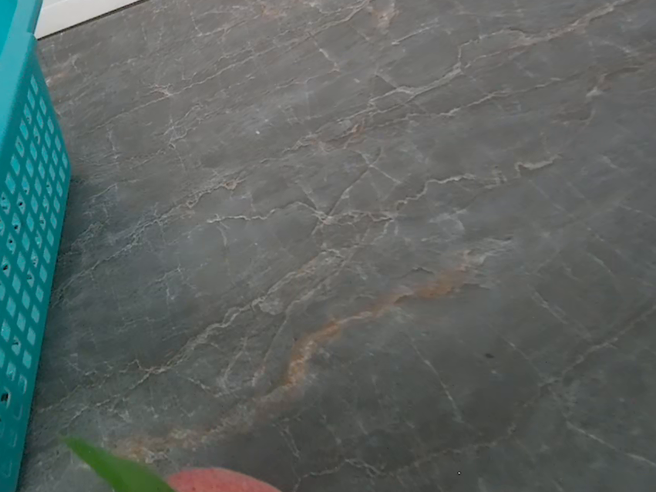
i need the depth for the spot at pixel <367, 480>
20.0 centimetres.
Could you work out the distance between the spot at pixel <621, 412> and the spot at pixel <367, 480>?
8.0 centimetres.
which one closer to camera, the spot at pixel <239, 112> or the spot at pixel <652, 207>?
The spot at pixel <652, 207>.
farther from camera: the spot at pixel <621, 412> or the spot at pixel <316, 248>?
The spot at pixel <316, 248>.
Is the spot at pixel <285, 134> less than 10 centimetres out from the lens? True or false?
False.
